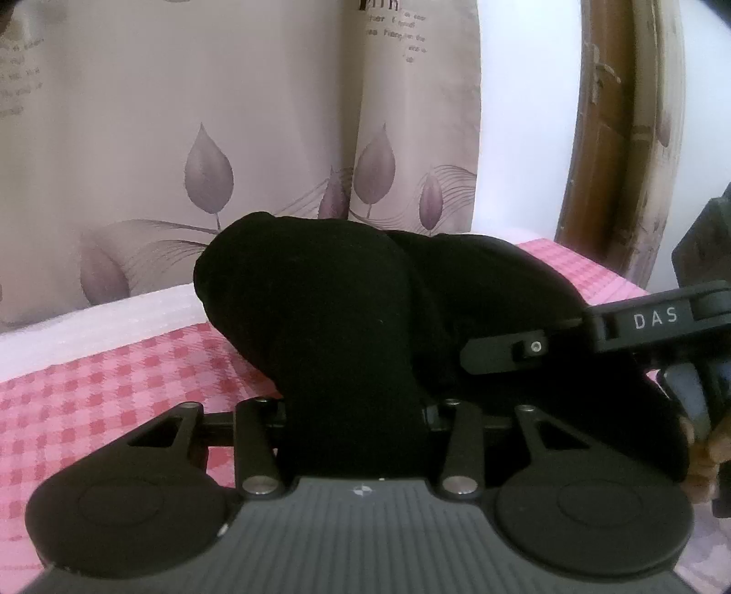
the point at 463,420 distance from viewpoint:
8 cm
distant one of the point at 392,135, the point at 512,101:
the point at 512,101
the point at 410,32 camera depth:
31 cm
